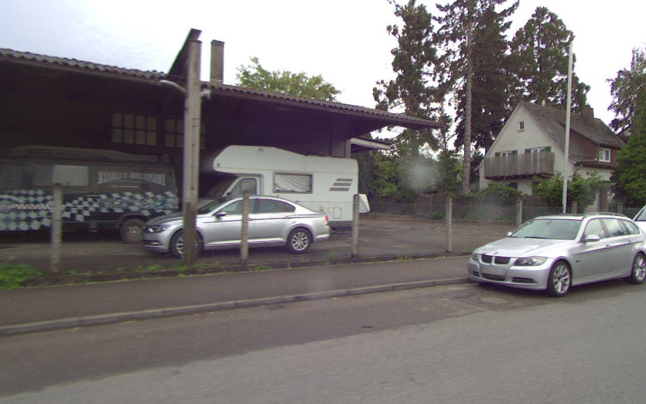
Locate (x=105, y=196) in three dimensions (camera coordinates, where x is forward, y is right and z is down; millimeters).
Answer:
(10934, -5753, -136)

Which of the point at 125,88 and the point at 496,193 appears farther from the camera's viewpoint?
the point at 496,193

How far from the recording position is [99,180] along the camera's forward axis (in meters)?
10.9

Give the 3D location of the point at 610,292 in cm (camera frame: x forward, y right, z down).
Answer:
(698, 499, 151)

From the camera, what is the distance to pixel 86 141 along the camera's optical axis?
12.9 meters

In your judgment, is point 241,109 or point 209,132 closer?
point 241,109

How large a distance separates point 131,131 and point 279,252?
7.07 meters

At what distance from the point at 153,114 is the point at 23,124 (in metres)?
3.55

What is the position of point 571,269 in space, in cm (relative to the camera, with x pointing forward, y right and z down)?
(737, 452, 118)

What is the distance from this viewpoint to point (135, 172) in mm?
11303

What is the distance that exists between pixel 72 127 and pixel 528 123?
31767 mm

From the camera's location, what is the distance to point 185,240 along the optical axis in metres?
8.16

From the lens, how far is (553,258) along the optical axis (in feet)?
23.2

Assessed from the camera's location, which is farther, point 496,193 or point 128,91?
point 496,193

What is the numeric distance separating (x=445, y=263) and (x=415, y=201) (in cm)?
2704

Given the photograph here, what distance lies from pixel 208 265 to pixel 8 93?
346 inches

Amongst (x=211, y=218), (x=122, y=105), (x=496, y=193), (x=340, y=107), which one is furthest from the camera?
(x=496, y=193)

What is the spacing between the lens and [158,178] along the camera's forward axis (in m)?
11.6

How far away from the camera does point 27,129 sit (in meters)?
12.2

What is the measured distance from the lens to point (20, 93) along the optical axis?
1207 centimetres

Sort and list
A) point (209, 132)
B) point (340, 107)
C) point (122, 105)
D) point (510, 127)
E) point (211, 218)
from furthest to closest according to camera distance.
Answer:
point (510, 127), point (209, 132), point (122, 105), point (340, 107), point (211, 218)

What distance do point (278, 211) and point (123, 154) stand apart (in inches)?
183

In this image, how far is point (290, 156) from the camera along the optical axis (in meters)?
12.8
